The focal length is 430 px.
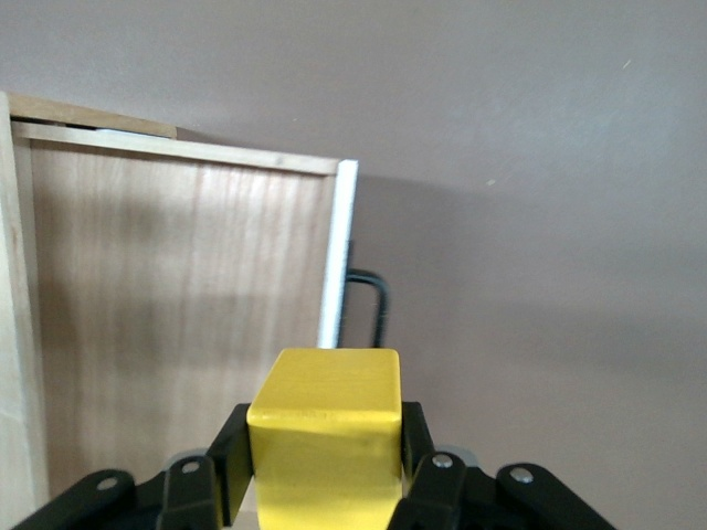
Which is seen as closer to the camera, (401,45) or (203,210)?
(203,210)

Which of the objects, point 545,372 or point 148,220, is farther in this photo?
point 545,372

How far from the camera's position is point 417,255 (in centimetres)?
42.7

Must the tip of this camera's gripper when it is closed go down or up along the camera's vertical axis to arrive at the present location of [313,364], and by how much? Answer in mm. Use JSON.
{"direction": "up", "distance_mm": 21}

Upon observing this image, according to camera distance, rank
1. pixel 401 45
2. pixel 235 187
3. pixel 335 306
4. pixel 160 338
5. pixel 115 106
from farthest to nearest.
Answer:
pixel 115 106
pixel 401 45
pixel 160 338
pixel 235 187
pixel 335 306

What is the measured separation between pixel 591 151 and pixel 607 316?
163 millimetres

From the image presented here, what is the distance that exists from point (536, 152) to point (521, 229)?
0.07 metres

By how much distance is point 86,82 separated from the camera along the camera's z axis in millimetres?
413

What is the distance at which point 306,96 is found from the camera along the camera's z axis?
40.2 centimetres

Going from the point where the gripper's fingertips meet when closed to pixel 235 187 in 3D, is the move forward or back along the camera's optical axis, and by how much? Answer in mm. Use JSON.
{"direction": "forward", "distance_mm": 145}

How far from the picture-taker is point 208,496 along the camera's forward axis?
9.7 cm

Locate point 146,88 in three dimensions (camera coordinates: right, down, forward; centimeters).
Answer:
(-20.3, -17.2, 41.1)

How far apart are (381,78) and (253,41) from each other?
0.12 metres

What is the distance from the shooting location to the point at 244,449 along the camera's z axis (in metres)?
0.14

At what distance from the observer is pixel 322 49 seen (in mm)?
392

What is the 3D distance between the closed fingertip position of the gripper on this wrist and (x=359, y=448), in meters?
0.03

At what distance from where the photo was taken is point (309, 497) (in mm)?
147

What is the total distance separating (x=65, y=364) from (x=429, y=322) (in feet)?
1.06

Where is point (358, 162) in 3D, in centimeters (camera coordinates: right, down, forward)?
(0.2, -10.0, 41.2)

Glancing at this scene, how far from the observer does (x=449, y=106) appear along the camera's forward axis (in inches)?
15.56

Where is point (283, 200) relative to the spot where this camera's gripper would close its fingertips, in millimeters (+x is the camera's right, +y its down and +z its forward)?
(-42, -108, 148)

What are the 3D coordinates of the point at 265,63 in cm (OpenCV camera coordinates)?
(-8.5, -19.1, 39.8)

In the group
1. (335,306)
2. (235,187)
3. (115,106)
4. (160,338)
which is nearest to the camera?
(335,306)

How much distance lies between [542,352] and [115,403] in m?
0.40

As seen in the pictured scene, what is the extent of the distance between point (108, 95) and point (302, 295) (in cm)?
28.9

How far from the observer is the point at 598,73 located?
0.38 metres

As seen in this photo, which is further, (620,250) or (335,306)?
(620,250)
